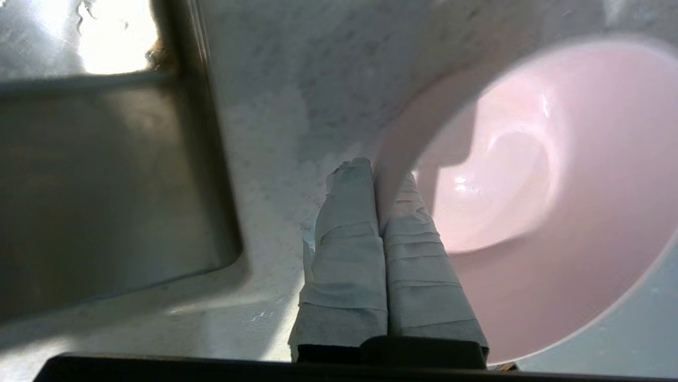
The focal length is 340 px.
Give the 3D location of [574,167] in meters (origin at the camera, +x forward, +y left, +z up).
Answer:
(0.152, -0.107, 0.012)

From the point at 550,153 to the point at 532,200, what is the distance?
0.081 feet

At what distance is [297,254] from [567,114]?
0.137 meters

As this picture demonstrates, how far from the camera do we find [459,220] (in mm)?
169

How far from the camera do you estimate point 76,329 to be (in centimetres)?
15.4

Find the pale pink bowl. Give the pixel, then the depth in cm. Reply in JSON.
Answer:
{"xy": [529, 175], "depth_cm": 16.0}

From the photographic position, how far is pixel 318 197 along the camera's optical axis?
0.149 m

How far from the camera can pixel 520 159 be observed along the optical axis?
0.156 metres

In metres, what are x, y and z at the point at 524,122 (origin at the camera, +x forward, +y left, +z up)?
(0.147, -0.081, 0.031)

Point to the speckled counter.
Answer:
(286, 106)

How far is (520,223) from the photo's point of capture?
17.0 centimetres

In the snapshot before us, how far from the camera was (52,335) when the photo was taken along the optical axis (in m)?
0.151

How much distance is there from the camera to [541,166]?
0.158 metres

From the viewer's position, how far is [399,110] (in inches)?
5.33

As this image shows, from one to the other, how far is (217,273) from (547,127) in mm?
168
